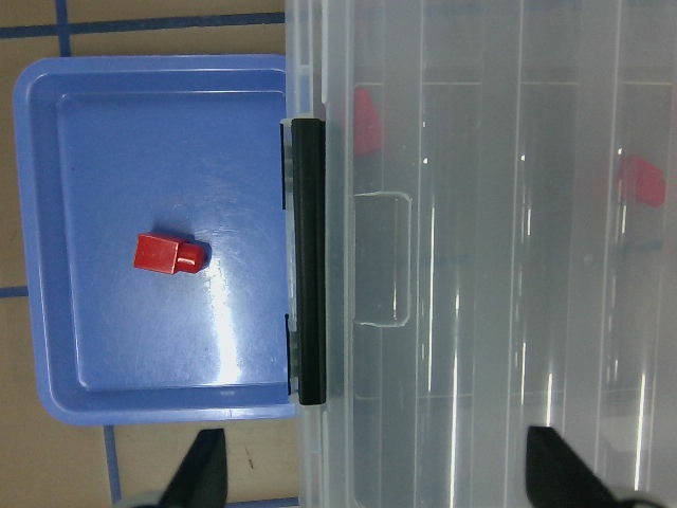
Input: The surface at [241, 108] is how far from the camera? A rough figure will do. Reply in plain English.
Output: The surface at [241, 108] appears at a camera distance of 0.46 metres.
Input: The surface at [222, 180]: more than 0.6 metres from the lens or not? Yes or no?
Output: No.
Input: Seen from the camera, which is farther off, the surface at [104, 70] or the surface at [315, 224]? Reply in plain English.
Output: Between the surface at [104, 70] and the surface at [315, 224], the more distant from the lens is the surface at [104, 70].
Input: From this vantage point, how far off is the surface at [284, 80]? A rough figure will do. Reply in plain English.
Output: From the lens, the surface at [284, 80] is about 0.44 metres away.
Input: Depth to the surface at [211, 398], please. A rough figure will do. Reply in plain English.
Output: The distance from the camera to the surface at [211, 398] is 0.47 metres.
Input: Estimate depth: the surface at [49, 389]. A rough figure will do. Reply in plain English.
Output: From the lens, the surface at [49, 389] is about 0.45 metres away.
